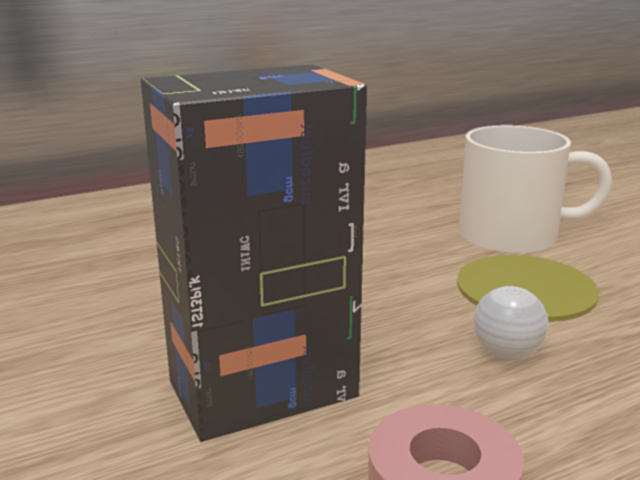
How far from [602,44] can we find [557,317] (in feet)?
2.342

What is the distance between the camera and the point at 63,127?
2.423 ft

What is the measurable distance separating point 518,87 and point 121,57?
0.543 meters

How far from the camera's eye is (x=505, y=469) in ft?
1.042

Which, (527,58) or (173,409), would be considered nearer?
(173,409)

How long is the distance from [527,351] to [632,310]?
118 millimetres

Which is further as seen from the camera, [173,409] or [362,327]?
[362,327]

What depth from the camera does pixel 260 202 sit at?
1.077ft

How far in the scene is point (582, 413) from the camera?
0.385 metres

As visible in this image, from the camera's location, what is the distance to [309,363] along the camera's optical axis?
1.227 ft

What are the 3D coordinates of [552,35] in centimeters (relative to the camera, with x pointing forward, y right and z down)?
(100.1, 31.8, -28.0)

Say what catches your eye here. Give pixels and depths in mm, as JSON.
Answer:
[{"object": "mug", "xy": [521, 187], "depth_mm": 552}, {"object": "coaster", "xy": [535, 276], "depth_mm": 525}]

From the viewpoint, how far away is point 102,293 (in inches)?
20.08

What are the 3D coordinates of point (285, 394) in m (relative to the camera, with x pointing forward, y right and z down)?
(0.375, -0.018, 0.079)

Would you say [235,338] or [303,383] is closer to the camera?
[235,338]

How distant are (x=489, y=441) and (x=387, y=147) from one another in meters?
0.545

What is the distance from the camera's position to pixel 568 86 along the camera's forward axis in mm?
1049

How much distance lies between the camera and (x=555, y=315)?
1.552 ft
